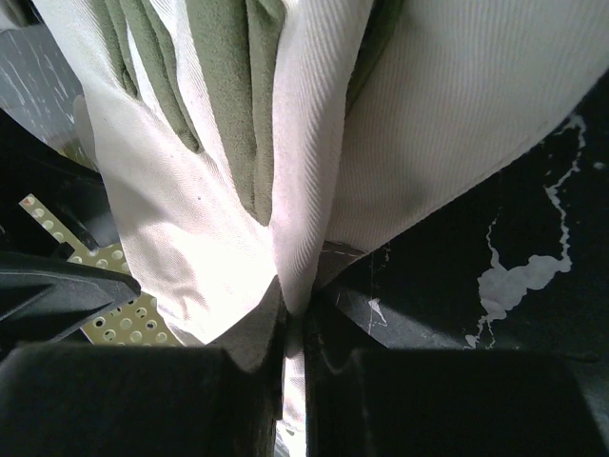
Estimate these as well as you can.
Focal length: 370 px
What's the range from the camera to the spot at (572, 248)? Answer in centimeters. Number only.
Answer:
7.4
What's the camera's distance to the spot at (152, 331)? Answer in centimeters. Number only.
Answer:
32.1
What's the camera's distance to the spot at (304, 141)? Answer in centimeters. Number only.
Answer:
8.1
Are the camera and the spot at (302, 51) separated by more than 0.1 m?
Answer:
no
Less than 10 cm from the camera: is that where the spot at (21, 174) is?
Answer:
no
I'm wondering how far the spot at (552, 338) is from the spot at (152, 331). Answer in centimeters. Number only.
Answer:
30.7
